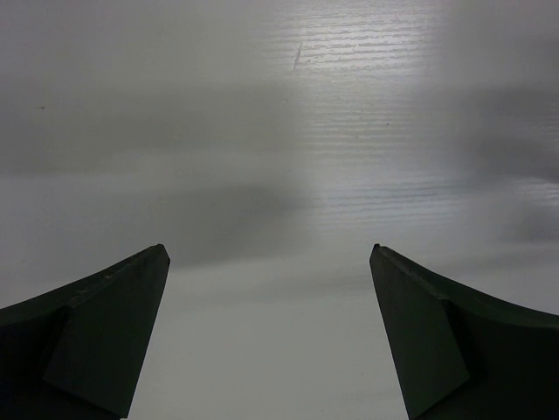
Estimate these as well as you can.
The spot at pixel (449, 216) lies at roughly 22 cm from the camera.
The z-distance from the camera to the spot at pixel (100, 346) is 10 cm.
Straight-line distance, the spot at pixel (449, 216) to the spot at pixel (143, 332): 19 cm.
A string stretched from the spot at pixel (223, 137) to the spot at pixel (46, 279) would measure 14 cm.
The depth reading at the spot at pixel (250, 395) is 28 cm.
